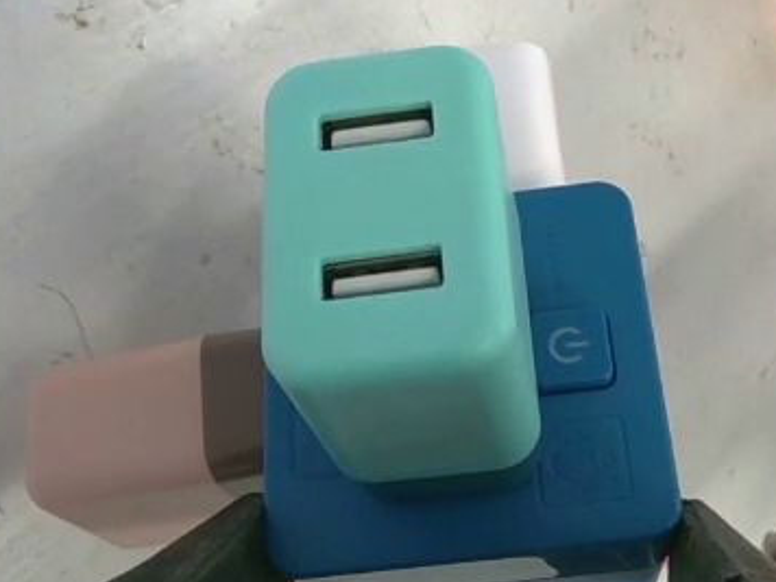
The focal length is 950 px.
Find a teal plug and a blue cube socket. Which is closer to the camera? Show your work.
Teal plug: at (393, 253), depth ≈ 9.6 cm
Blue cube socket: at (535, 550), depth ≈ 12.8 cm
Comparison: 9.6 < 12.8
Answer: teal plug
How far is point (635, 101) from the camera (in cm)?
30.3
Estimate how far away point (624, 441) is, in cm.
13.2
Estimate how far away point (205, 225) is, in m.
0.202
